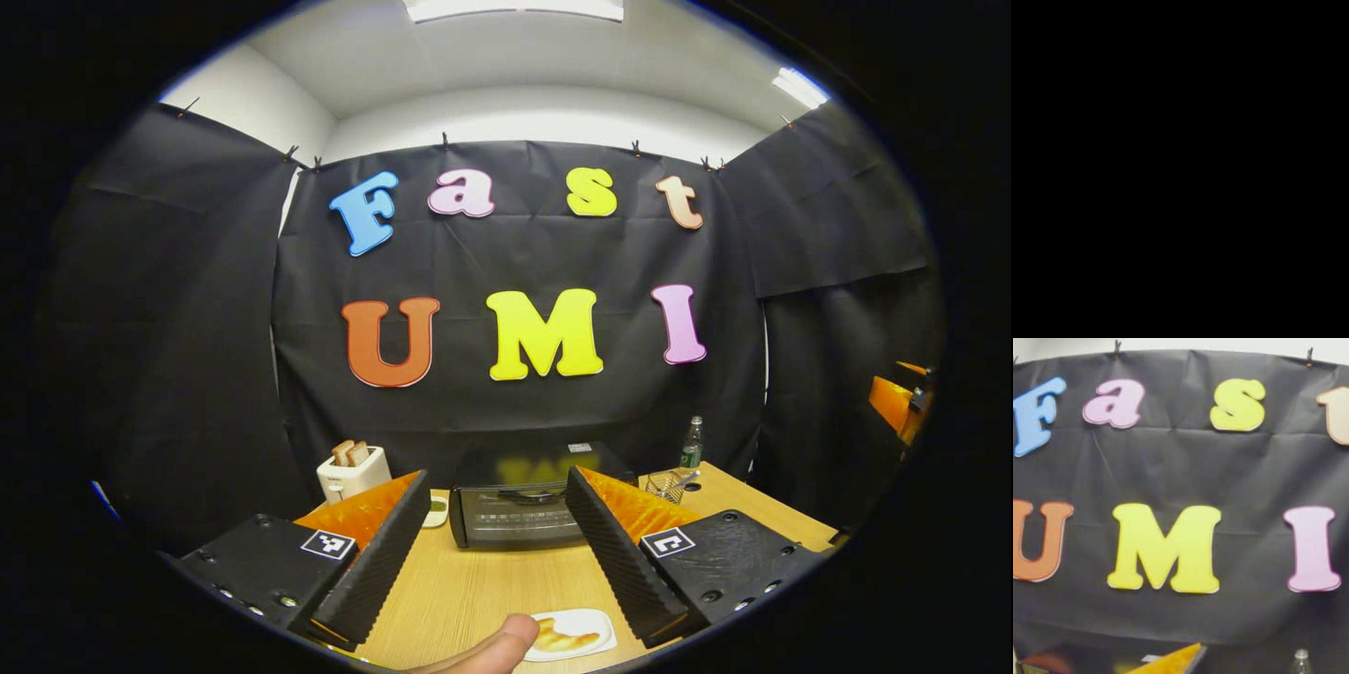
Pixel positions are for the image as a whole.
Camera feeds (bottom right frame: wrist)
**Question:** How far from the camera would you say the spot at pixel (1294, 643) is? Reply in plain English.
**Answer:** Roughly 0.841 m from the viewpoint.

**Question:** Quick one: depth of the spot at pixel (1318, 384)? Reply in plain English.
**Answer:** Its depth is about 1.128 m.

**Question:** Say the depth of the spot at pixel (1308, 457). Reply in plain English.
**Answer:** Roughly 1.025 m from the viewpoint.

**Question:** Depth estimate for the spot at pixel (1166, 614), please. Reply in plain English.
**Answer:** That's 0.923 m.

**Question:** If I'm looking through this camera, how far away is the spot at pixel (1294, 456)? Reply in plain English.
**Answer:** It's about 1.035 m away.

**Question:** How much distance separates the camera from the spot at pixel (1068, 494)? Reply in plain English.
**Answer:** About 1.049 m.

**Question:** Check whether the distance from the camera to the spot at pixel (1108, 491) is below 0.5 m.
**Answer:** nope

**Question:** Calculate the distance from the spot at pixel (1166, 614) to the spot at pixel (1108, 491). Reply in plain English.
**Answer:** It's about 0.487 m.

